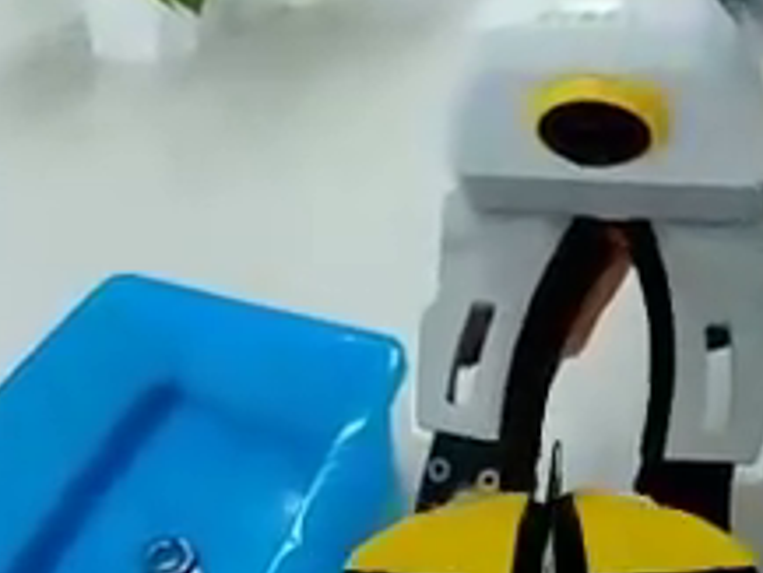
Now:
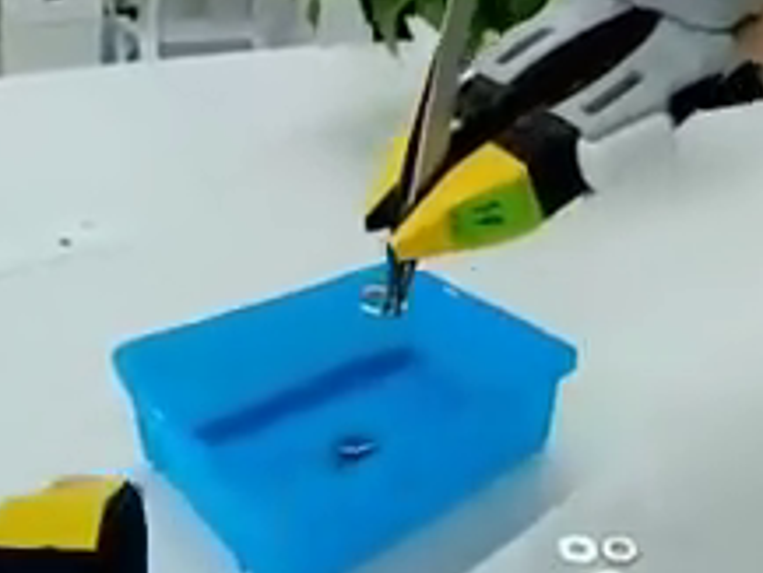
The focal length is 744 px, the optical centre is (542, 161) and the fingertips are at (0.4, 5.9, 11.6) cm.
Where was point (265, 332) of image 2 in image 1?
[6, 437]
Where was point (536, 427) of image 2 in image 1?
[385, 460]
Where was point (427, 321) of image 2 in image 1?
[183, 340]
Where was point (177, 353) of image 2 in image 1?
out of view
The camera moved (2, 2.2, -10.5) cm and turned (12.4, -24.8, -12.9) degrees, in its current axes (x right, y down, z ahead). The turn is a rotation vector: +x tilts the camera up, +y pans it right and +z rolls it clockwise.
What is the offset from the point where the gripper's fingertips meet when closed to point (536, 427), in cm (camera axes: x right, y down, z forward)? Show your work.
Same point in image 1: (385, 460)
Lens distortion: large, but it has little effect on this depth
Corrected for the turn = (385, 460) rotated by (-12.4, 24.8, 12.9) degrees = (622, 650)
Parallax in y = 650 - 427 = 223 px
Pixels from centre = 650 - 161 = 489 px
Depth = (focal length × move down - pixels from centre × move ahead) / parallax = (744 × 2.2 - 489 × (-10.5)) / 223 = (1636.8 - (-5134.5)) / 223 = 6771.3 / 223 = 30.4 cm
Right of the camera ≈ -0.3 cm
Down from the camera ≈ 11.4 cm
Offset = (right, down, depth) - fingertips = (-0.3, 11.4, 30.4) - (0.4, 5.9, 11.6) = (-0.7, 5.5, 18.8) cm
Between the fingers? no
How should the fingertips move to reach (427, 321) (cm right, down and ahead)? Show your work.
Same point in image 1: (183, 340)
Lens distortion: large, but it has little effect on this depth
Corrected for the turn = (183, 340) rotated by (-12.4, 24.8, 12.9) degrees = (471, 443)
Parallax in y = 443 - 321 = 122 px
Pixels from centre = 443 - 161 = 282 px
Depth = (focal length × move down - pixels from centre × move ahead) / parallax = (744 × 2.2 - 282 × (-10.5)) / 122 = (1636.8 - (-2961)) / 122 = 4597.8 / 122 = 37.7 cm
Right of the camera ≈ -6.0 cm
Down from the camera ≈ 8.3 cm
Offset = (right, down, depth) - fingertips = (-6.0, 8.3, 37.7) - (0.4, 5.9, 11.6) = (-6.4, 2.4, 26.1) cm
Between the fingers? no
